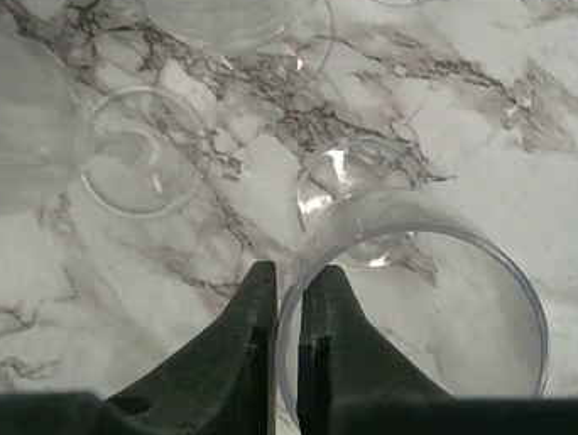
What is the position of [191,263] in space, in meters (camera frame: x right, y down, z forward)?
(-0.049, 0.023, 0.345)

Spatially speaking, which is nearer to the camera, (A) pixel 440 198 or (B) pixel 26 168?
(B) pixel 26 168

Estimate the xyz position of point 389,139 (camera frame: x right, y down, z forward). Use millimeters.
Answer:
(51, -40, 335)

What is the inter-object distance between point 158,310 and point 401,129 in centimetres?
15.5

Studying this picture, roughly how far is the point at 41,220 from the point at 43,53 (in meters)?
0.179

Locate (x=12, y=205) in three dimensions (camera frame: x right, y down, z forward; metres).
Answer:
(-0.073, -0.003, 0.180)

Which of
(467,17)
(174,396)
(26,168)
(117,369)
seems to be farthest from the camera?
(117,369)

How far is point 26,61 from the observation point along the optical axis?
16.7 cm

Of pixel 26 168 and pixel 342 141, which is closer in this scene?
pixel 26 168

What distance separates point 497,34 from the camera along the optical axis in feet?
1.076

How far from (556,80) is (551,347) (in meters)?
0.136

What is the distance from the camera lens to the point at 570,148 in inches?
12.92

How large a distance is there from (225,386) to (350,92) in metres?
0.269

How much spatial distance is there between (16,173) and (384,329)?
8.62 inches

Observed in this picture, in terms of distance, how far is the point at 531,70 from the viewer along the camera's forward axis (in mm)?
328

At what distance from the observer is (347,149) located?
13.24 inches

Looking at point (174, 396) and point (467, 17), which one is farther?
point (467, 17)

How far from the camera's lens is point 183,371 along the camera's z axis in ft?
0.288

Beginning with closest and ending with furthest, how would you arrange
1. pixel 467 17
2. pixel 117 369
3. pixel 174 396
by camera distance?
pixel 174 396
pixel 467 17
pixel 117 369

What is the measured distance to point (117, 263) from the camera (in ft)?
1.141

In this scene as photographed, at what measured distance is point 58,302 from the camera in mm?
351

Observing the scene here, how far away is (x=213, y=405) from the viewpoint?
75 millimetres

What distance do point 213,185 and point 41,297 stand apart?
10.7 centimetres
